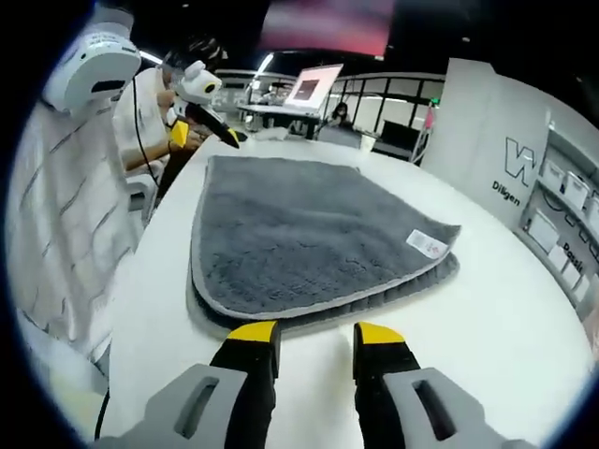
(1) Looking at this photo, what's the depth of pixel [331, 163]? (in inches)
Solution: 21.4 inches.
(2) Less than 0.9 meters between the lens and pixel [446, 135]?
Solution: No.
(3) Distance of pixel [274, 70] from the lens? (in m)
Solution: 4.439 meters.
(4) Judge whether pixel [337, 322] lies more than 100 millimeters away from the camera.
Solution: Yes.
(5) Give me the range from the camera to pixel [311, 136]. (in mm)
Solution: 882 millimeters.
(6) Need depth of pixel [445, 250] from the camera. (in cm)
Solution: 20.9 centimeters.
